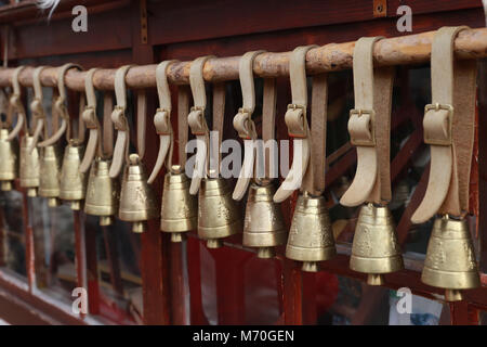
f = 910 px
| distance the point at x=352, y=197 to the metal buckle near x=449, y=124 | 0.16m |
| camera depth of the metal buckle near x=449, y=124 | 1.09m |
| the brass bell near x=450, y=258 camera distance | 1.10m |
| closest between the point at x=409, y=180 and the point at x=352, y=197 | the point at x=352, y=197 |
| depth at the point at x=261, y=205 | 1.32m |
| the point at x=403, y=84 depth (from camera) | 1.37m |
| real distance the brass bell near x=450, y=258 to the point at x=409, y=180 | 0.34m |
